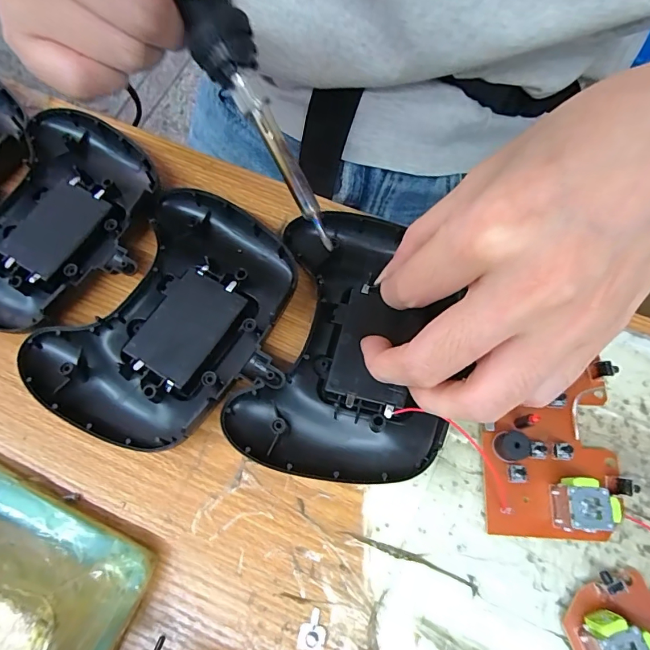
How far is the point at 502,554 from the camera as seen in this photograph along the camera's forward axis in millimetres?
170

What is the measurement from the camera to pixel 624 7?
0.649ft

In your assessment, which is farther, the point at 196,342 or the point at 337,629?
the point at 196,342

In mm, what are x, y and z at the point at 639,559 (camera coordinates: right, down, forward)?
(126, 95, 170)

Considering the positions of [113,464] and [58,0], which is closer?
[58,0]

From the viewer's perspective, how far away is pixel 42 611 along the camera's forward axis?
13.1 centimetres

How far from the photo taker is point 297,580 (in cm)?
16.8

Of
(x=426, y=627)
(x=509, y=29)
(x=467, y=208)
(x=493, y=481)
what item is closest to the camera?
(x=467, y=208)

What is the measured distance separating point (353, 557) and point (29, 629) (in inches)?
4.46

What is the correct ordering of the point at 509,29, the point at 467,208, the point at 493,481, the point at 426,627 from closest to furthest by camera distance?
the point at 467,208, the point at 426,627, the point at 493,481, the point at 509,29

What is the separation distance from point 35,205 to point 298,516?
8.06 inches

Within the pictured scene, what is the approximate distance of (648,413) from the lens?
0.191 meters

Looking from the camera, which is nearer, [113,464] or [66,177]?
[113,464]

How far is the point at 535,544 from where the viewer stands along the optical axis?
0.564 feet

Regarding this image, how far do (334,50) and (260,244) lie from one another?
12.9 cm

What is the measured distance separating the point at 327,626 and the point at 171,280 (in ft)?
0.545

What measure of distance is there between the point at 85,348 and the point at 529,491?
0.682 ft

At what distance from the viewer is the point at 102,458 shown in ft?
0.614

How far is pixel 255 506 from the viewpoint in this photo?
179 mm

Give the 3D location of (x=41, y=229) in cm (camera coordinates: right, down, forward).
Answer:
(-14.5, -4.8, 22.0)

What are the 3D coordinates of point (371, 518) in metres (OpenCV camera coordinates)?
(0.019, 0.082, 0.176)

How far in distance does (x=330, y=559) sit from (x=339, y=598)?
1.5cm

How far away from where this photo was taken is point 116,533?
0.545 ft
